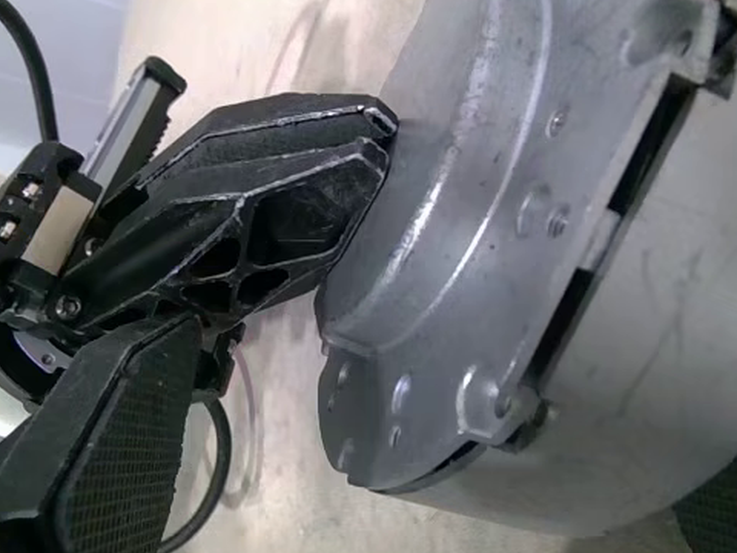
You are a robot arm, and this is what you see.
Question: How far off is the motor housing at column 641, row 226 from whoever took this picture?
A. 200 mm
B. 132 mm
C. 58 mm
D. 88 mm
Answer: C. 58 mm

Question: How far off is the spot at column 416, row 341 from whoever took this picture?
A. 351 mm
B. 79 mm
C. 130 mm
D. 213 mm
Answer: B. 79 mm

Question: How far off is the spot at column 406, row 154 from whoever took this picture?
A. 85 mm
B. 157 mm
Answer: A. 85 mm

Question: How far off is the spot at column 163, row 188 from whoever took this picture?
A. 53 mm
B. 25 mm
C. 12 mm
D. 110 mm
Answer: D. 110 mm

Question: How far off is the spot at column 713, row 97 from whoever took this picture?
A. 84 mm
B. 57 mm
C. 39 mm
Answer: B. 57 mm

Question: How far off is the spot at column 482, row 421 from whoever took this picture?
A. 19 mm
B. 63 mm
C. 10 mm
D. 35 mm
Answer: B. 63 mm

